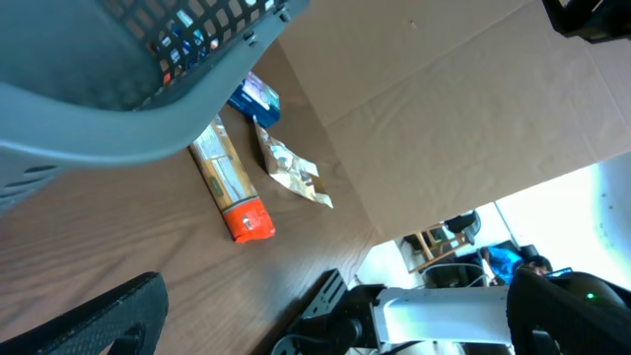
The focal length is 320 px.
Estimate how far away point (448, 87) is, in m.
0.843
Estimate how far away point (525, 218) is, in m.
2.974
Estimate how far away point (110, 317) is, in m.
0.071
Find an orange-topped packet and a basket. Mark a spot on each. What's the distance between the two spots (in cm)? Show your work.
Orange-topped packet: pixel (240, 203), depth: about 49.4 cm
Basket: pixel (123, 69), depth: about 43.3 cm
Difference across the image: about 23.7 cm
Depth difference = 49.4 - 43.3 = 6.1 cm
Distance = sqrt(difference across the image^2 + depth difference^2) = sqrt(23.7^2 + 6.1^2) = 24.5 cm
